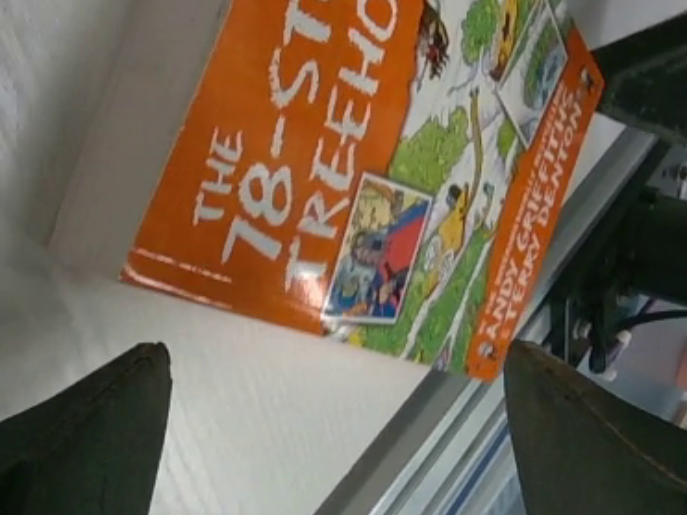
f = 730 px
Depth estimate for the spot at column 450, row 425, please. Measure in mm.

333mm

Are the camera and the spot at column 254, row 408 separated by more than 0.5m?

no

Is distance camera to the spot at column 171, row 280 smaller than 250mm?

yes

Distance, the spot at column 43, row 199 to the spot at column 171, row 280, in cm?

2.9cm

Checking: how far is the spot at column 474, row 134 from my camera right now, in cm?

21.8cm

